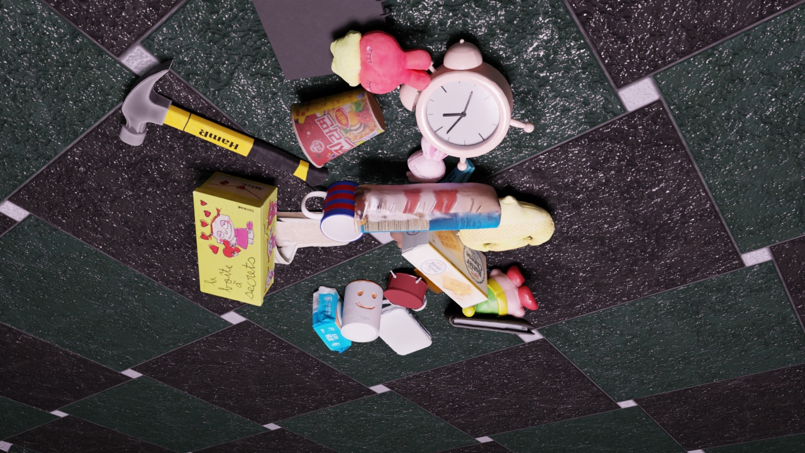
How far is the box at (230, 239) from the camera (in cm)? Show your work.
Edges: (236, 176), (230, 299)
Actual size ~ 21.5 cm
Size in the image = sqrt((236 - 230)**2 + (299 - 176)**2) = 123 px
Focal length ~ 580 px
Distance = focal length * actual size / size in the image = 580 * 21.5 / 123 = 101.4 cm
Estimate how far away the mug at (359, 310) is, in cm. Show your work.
Edges: (365, 279), (358, 342)
Actual size ~ 13.3 cm
Size in the image = sqrt((365 - 358)**2 + (342 - 279)**2) = 63 px
Distance = focal length * actual size / size in the image = 580 * 13.3 / 63 = 122.4 cm
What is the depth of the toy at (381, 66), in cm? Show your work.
Edges: (331, 62), (431, 62)
Actual size ~ 13.0 cm
Size in the image = 431 - 331 = 100 px
Distance = focal length * actual size / size in the image = 580 * 13.0 / 100 = 75.4 cm
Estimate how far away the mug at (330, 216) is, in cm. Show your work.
Edges: (301, 210), (354, 210)
Actual size ~ 9.1 cm
Size in the image = 354 - 301 = 53 px
Distance = focal length * actual size / size in the image = 580 * 9.1 / 53 = 99.6 cm
